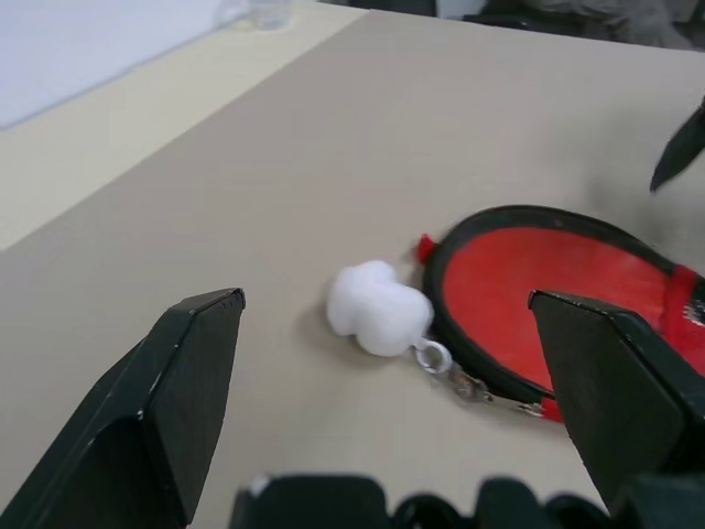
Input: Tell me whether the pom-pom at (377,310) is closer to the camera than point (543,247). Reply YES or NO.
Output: YES
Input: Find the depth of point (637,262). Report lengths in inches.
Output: 12.2 inches
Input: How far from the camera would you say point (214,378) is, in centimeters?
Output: 8.1 centimeters
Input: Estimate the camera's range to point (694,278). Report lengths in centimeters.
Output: 29.3 centimeters
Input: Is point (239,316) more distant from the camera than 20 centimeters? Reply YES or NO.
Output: NO
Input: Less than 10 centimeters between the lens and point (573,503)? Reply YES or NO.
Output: YES
